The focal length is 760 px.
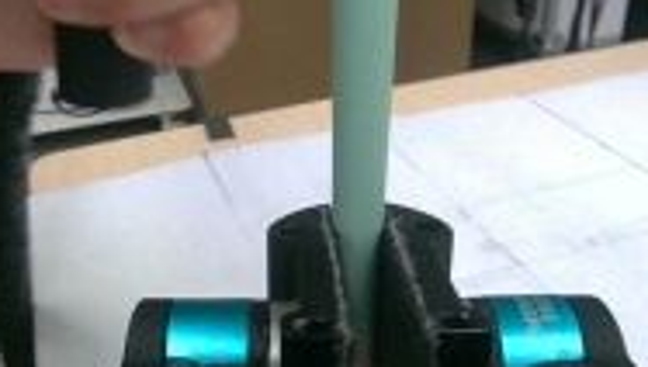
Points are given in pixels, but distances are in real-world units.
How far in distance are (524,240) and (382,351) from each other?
33.9 centimetres

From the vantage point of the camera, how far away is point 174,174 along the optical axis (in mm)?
506

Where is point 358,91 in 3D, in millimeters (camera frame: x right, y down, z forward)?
(4, -11, 91)

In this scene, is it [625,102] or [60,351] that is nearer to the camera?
[60,351]

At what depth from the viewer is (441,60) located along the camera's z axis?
2.100 meters

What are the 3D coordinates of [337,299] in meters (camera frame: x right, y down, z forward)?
(0.001, 0.013, 0.085)

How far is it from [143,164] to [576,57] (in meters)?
0.407

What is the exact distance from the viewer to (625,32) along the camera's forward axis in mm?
1488

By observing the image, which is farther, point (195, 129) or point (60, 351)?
point (195, 129)

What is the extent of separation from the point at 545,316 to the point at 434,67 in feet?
6.756

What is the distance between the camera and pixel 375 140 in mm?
94

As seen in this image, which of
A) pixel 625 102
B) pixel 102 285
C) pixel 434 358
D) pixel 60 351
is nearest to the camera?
pixel 434 358

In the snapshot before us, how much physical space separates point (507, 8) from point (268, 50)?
82.7cm

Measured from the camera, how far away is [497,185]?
0.477 meters

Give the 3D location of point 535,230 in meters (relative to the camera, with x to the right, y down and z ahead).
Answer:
(0.118, 0.027, 0.430)

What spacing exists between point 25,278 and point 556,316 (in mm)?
375

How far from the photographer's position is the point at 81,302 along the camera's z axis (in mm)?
383

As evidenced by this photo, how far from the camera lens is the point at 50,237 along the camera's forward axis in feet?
1.447

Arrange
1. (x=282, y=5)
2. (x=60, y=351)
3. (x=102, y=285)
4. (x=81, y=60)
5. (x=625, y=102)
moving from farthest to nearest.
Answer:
(x=282, y=5) > (x=625, y=102) > (x=102, y=285) > (x=60, y=351) > (x=81, y=60)

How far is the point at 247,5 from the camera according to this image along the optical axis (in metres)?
1.869

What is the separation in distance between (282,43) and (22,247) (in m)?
1.570

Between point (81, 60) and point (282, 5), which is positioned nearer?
point (81, 60)

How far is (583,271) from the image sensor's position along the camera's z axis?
15.50 inches
